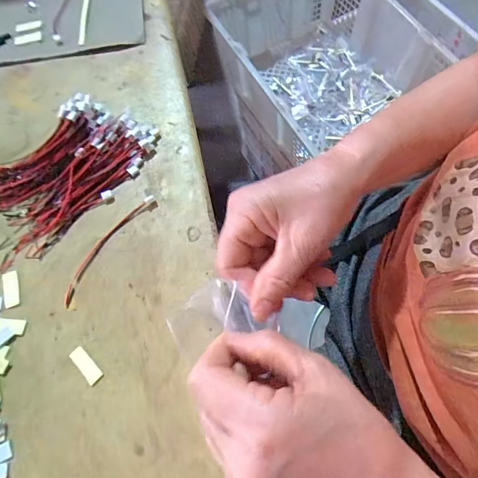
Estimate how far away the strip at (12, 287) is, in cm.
28.2
